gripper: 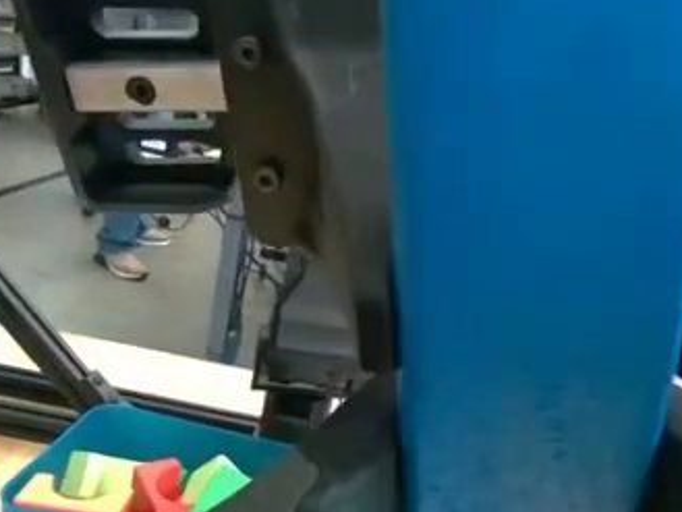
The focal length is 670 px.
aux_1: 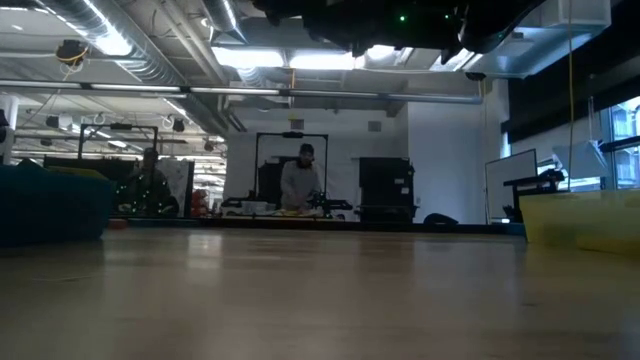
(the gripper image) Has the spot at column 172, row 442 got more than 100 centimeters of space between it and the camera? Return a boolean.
False
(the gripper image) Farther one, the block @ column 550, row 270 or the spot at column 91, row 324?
spot at column 91, row 324
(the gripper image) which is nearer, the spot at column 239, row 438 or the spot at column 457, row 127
spot at column 457, row 127
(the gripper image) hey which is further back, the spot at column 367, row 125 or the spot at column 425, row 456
spot at column 367, row 125
